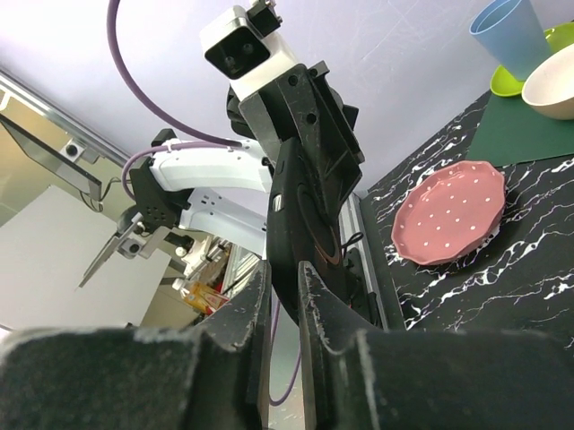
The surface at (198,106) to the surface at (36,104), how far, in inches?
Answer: 13.7 in.
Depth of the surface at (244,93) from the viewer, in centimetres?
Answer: 29.1 cm.
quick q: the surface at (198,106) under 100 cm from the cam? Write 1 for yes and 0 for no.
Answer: 1
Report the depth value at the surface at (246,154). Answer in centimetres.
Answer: 43.6 cm.
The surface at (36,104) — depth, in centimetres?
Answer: 74.9 cm.
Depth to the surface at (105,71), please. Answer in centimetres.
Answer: 72.8 cm.
